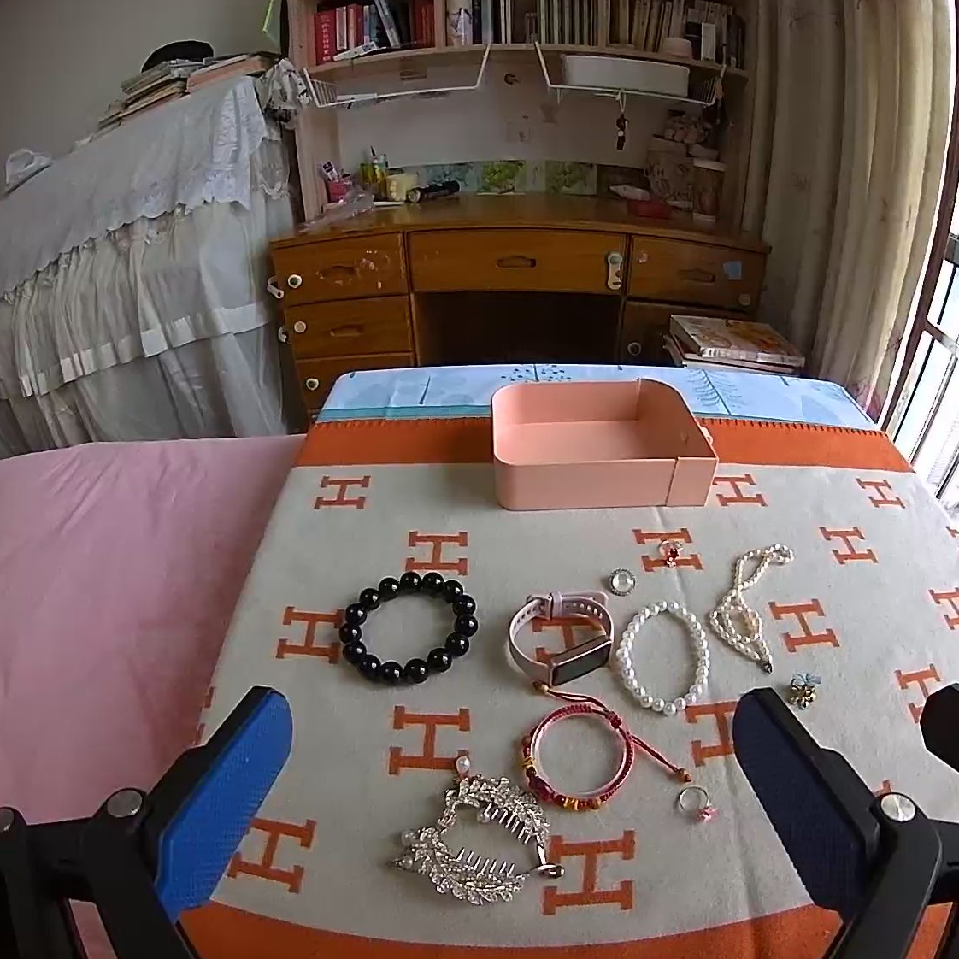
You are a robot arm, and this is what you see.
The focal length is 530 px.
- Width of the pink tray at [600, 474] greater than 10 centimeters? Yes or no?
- Yes
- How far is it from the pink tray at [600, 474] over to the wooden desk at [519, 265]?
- 88.3 centimeters
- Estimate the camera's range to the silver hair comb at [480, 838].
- 24.6 centimeters
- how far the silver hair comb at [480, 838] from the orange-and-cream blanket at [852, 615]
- 30.7 centimeters
